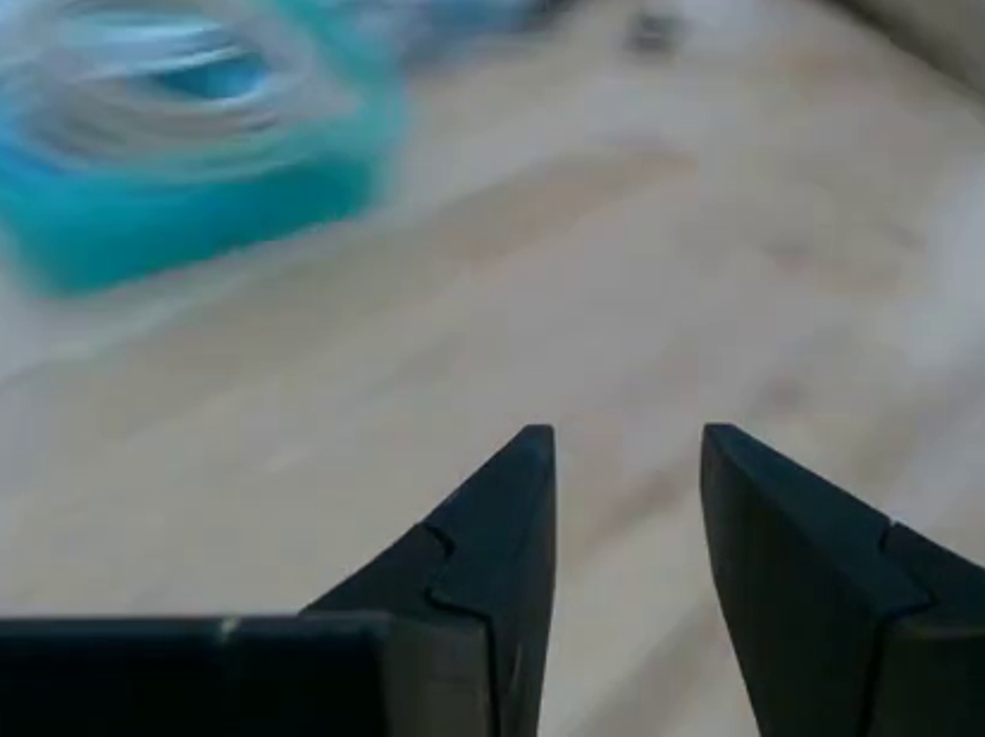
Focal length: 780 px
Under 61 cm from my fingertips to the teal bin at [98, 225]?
Yes
